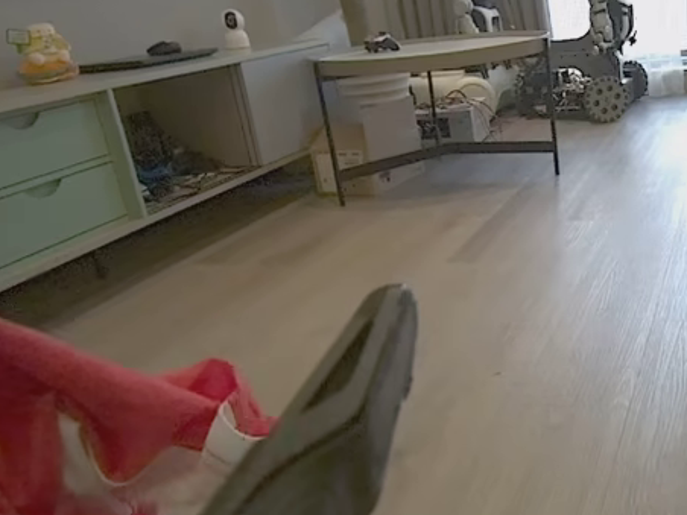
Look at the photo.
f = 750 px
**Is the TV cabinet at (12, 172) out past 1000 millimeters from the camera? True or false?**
true

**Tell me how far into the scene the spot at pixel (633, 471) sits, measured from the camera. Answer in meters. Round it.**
0.96 meters

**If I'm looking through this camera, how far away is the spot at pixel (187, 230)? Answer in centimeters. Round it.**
258 centimeters

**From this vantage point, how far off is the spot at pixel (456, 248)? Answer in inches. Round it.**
76 inches

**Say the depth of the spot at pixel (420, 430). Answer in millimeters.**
1179 millimeters

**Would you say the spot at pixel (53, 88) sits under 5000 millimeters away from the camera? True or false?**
true

